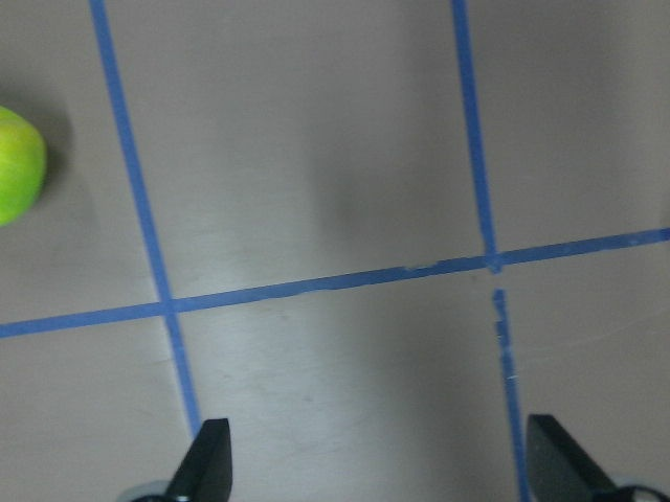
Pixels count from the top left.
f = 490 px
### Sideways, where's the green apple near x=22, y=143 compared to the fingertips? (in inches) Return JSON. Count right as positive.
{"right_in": -8.3}

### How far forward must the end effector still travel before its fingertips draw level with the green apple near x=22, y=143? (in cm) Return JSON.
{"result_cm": 15.5}

